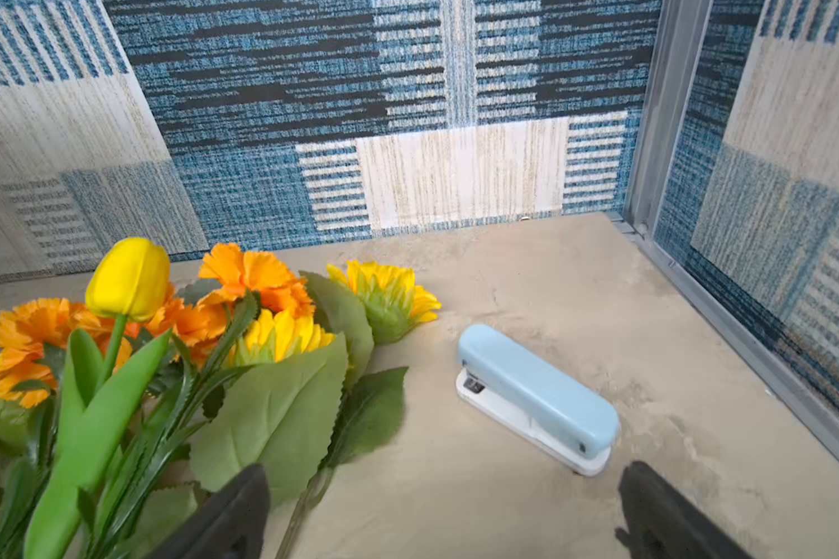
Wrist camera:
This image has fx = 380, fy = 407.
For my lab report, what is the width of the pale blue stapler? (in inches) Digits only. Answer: 1.9
